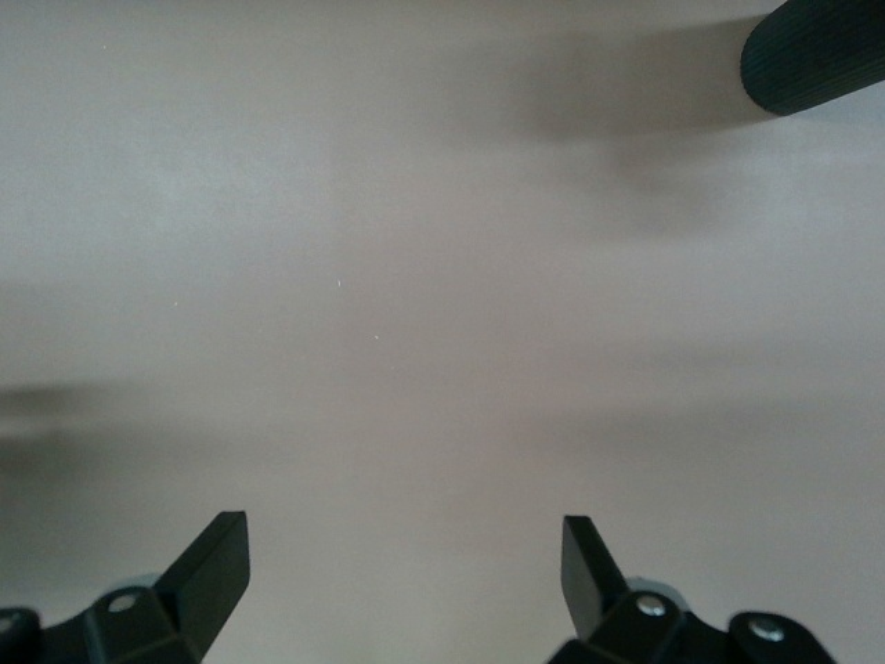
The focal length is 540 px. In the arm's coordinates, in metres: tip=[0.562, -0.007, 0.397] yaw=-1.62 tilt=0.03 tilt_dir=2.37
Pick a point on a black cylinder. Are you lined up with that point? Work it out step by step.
Black cylinder: at (816, 51)
Where the gripper would land: (439, 338)
Gap right in the picture ≈ 0.282 m
Gap up in the picture ≈ 0.229 m
Picture right, in the arm's axes = (cos(yaw), sin(yaw)) = (cos(-1.62), sin(-1.62)) = (-0.049, -0.999)
Picture up, in the arm's axes = (-sin(yaw), cos(yaw)) = (0.999, -0.049)
Move = gap right · picture right + gap up · picture up = 0.282 · (-0.049, -0.999) + 0.229 · (0.999, -0.049) = (0.215, -0.293) m
Target = tip + move = (0.562, -0.007) + (0.215, -0.293) = (0.777, -0.300) m
Length of the move = √(0.215² + (-0.293)²) = 0.363 m
Lined up (within 0.02 m)? 0.363 ≥ 0.02, so no
